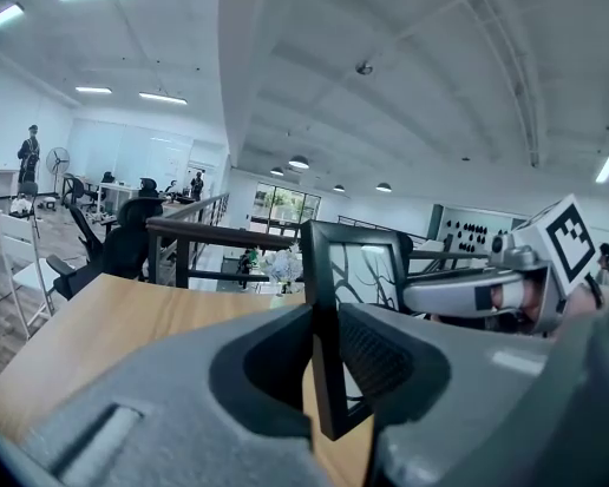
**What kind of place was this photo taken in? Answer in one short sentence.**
It was taken in a large, open office-like room with white walls and a high ceiling.

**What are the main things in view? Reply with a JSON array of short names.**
["picture frame", "gripper jaws", "wooden table", "black office chair", "white folding chair", "railing", "standing fan", "ceiling lights", "flowers", "black and white square marker"]

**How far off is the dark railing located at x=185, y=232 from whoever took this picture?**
2.5 feet

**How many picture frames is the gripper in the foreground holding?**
Just one

